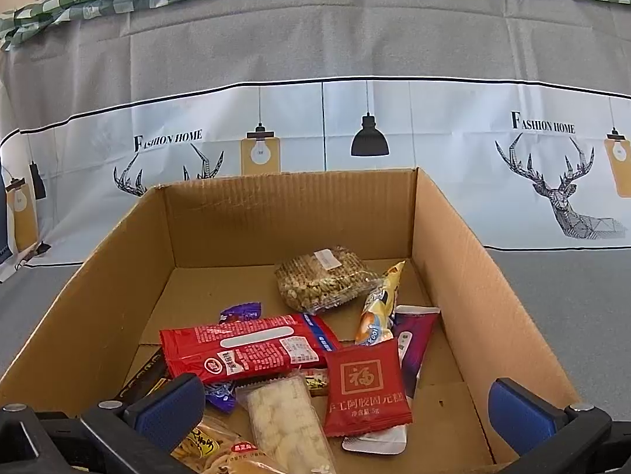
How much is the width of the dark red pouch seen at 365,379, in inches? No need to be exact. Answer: Around 2 in across.
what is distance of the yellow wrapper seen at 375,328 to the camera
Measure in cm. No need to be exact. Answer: The camera is 34 cm from the yellow wrapper seen at 375,328.
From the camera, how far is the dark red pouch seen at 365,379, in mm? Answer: Around 287 mm.
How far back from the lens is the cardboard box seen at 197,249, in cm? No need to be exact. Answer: About 46 cm from the camera.
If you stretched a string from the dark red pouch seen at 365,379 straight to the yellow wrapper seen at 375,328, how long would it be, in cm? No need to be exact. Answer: 6 cm or so.
